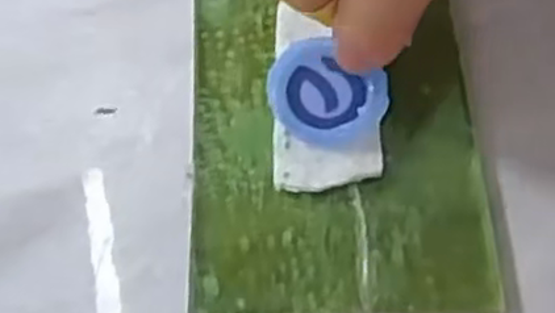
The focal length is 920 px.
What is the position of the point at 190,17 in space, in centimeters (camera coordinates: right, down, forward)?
(-2.3, -3.6, 23.5)

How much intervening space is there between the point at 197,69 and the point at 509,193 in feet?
0.262

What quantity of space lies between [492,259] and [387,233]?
2.4 centimetres

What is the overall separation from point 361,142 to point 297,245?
0.028m

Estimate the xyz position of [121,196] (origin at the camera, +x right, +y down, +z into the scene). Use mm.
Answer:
(-38, 10, 220)

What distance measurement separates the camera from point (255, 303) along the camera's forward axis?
21.0 centimetres

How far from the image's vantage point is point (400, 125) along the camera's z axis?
22.0cm

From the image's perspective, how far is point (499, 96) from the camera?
0.228 meters

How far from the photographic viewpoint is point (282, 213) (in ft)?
0.706

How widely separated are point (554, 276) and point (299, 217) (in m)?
0.059

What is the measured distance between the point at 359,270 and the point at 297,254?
14mm

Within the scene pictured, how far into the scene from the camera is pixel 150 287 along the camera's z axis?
213mm

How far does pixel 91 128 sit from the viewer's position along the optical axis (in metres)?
0.225

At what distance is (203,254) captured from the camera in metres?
0.213

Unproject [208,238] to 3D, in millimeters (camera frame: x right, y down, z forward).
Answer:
(-16, 19, 214)

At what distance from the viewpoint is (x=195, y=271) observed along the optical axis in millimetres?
212

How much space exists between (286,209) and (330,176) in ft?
0.042

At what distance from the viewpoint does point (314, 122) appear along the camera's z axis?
218 mm
